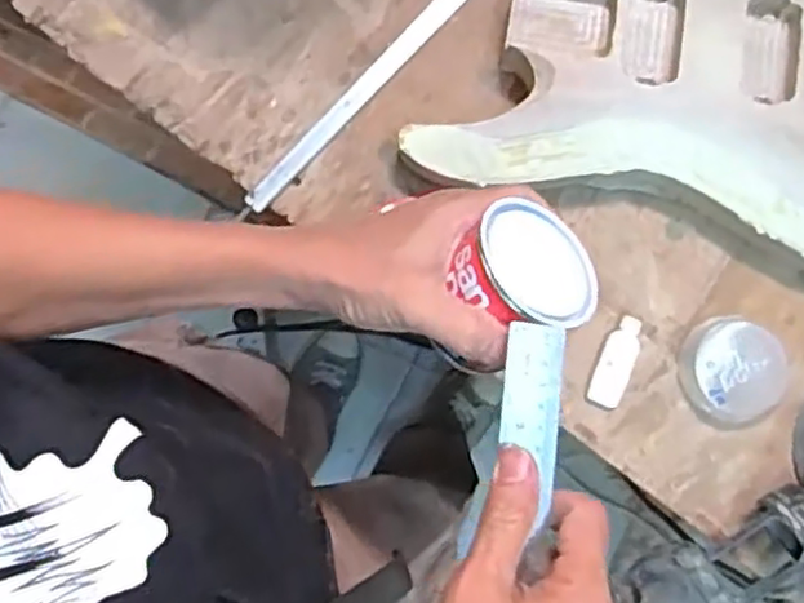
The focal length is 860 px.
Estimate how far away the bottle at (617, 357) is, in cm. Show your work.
Opposite edges: (634, 316), (598, 409)
Real size ≈ 7.4 cm
Size in pixels = √((634 − 598)² + (409 − 316)²) = 100 px
Distance from the camera = focal length × real size / size in pixels = 860 × 7.4 / 100 = 63.6 cm
